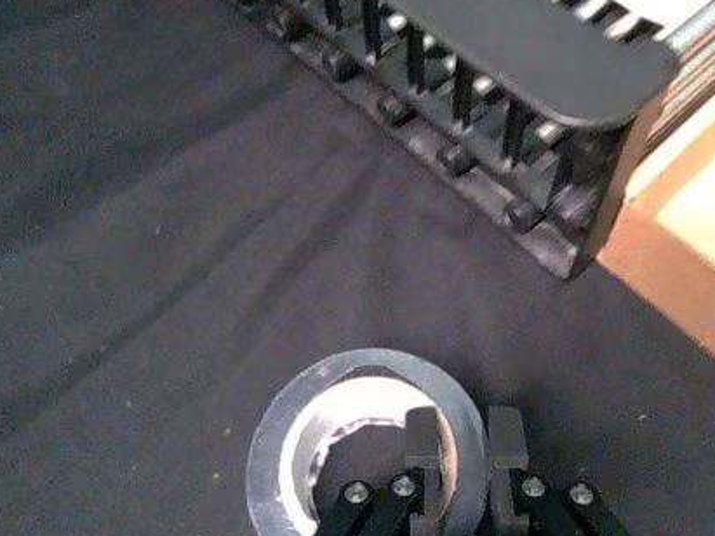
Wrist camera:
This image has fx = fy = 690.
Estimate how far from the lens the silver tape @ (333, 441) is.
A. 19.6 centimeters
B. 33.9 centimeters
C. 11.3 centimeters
A.
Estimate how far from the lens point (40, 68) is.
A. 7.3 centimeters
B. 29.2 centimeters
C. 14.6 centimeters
B.
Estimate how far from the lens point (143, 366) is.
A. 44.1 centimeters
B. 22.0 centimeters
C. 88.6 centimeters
B.
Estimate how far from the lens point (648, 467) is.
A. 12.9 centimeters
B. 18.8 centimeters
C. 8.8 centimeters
B.
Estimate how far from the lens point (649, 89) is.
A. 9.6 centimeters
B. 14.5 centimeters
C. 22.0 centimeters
B.
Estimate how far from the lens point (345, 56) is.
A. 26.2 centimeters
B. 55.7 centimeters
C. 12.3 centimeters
A.
